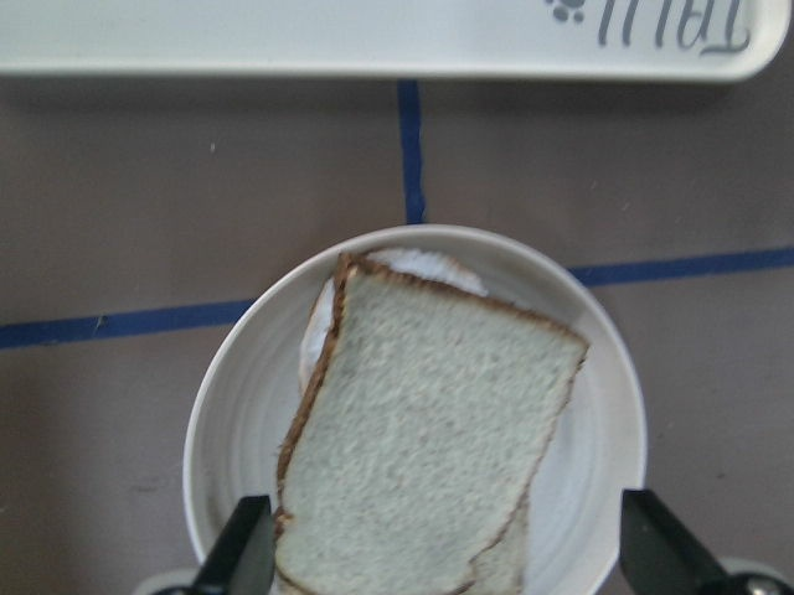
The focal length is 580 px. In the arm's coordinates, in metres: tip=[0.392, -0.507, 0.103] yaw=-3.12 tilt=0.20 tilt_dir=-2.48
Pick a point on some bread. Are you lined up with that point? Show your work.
Bread: pixel (406, 470)
Spot straight below the gripper: (404, 447)
Offset right in the picture ~ 0.001 m
Offset up in the picture ~ -0.010 m
Picture right, in the arm's axes = (cos(yaw), sin(yaw)) = (cos(-3.12), sin(-3.12)) = (-1.000, -0.022)
Picture up, in the arm's axes = (-sin(yaw), cos(yaw)) = (0.022, -1.000)
Move = offset right * picture right + offset up * picture up = 0.001 * (-1.000, -0.022) + (-0.010) * (0.022, -1.000) = (-0.001, 0.010) m
Target = tip + move = (0.392, -0.507) + (-0.001, 0.010) = (0.391, -0.497) m
Length of the move = sqrt((-0.001)**2 + 0.010**2) = 0.010 m
Lined up (within 0.02 m)? 0.010 < 0.02, so yes
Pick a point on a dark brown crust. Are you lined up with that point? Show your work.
Dark brown crust: pixel (351, 263)
Spot straight below the gripper: (404, 447)
Offset right in the picture ~ -0.019 m
Offset up in the picture ~ 0.070 m
Picture right, in the arm's axes = (cos(yaw), sin(yaw)) = (cos(-3.12), sin(-3.12)) = (-1.000, -0.022)
Picture up, in the arm's axes = (-sin(yaw), cos(yaw)) = (0.022, -1.000)
Move = offset right * picture right + offset up * picture up = -0.019 * (-1.000, -0.022) + 0.070 * (0.022, -1.000) = (0.021, -0.070) m
Target = tip + move = (0.392, -0.507) + (0.021, -0.070) = (0.413, -0.577) m
Length of the move = sqrt(0.021**2 + (-0.070)**2) = 0.073 m
Lined up (within 0.02 m)? 0.073 >= 0.02, so no
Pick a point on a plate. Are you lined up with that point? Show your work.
Plate: pixel (249, 397)
Spot straight below the gripper: (404, 447)
Offset right in the picture ~ -0.061 m
Offset up in the picture ~ 0.018 m
Picture right, in the arm's axes = (cos(yaw), sin(yaw)) = (cos(-3.12), sin(-3.12)) = (-1.000, -0.022)
Picture up, in the arm's axes = (-sin(yaw), cos(yaw)) = (0.022, -1.000)
Move = offset right * picture right + offset up * picture up = -0.061 * (-1.000, -0.022) + 0.018 * (0.022, -1.000) = (0.061, -0.017) m
Target = tip + move = (0.392, -0.507) + (0.061, -0.017) = (0.453, -0.524) m
Length of the move = sqrt(0.061**2 + (-0.017)**2) = 0.063 m
Lined up (within 0.02 m)? 0.063 >= 0.02, so no
